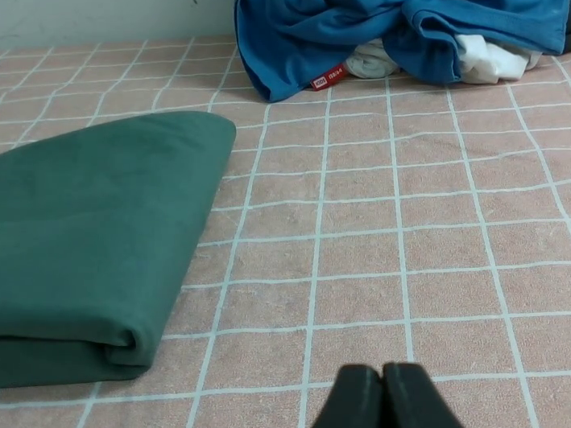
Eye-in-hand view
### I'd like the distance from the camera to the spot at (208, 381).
34.0 cm.

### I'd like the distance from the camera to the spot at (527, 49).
57.4 cm.

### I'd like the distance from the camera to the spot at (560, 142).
48.6 cm.

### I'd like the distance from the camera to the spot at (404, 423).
9.2 cm.

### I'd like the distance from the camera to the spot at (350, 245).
41.7 cm.

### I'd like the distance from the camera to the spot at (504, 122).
52.0 cm.

